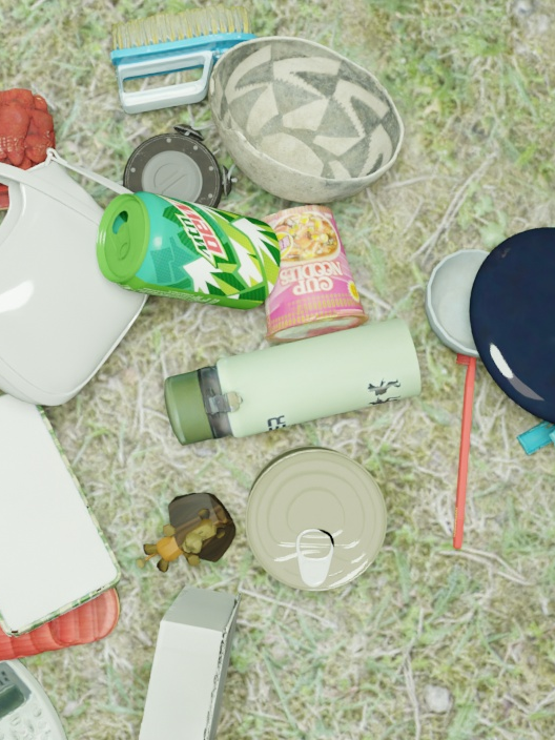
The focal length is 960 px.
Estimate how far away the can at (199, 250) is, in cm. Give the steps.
Edge pixels: (97, 232), (279, 273)
Physical span across the view: about 16.0 cm
Apparent span = sqrt((279 - 97)^2 + (273 - 232)^2) = 187 px
Distance = focal length * physical span / apparent span = 960 * 16.0 / 187 = 82.1 cm
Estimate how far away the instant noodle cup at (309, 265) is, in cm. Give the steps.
Edge pixels: (313, 204), (313, 337)
Physical span across the view: about 12.2 cm
Apparent span = 337 - 204 = 133 px
Distance = focal length * physical span / apparent span = 960 * 12.2 / 133 = 88.1 cm
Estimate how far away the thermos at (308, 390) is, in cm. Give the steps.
Edge pixels: (166, 412), (416, 352)
Physical span across the view: about 23.7 cm
Apparent span = sqrt((416 - 166)^2 + (412 - 352)^2) = 257 px
Distance = focal length * physical span / apparent span = 960 * 23.7 / 257 = 88.5 cm
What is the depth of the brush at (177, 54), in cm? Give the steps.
Edge pixels: (111, 62), (253, 37)
Physical span across the view: about 13.3 cm
Apparent span = sqrt((253 - 111)^2 + (62 - 37)^2) = 144 px
Distance = focal length * physical span / apparent span = 960 * 13.3 / 144 = 88.7 cm
